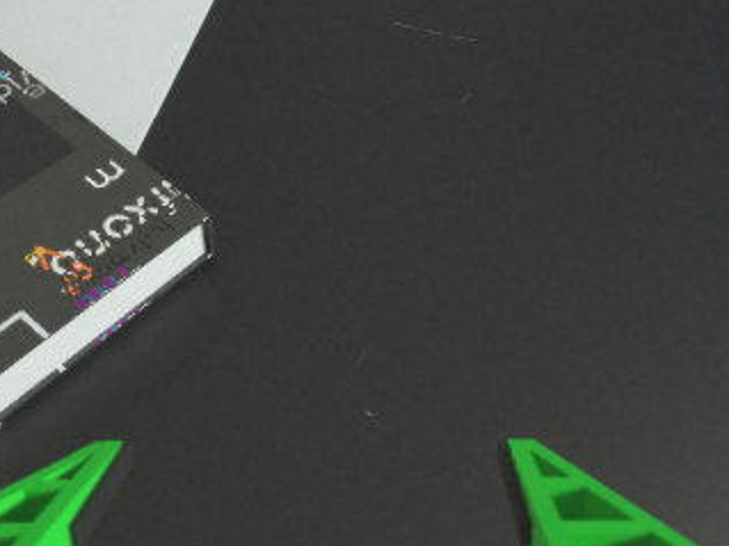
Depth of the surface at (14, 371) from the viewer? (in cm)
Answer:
approximately 20.8cm
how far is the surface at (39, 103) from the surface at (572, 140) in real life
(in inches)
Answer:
approximately 7.7in
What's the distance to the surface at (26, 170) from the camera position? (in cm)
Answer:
approximately 23.8cm
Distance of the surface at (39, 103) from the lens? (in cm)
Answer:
approximately 25.4cm
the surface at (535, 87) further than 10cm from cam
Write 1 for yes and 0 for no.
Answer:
1
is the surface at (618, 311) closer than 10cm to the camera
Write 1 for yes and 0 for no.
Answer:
0
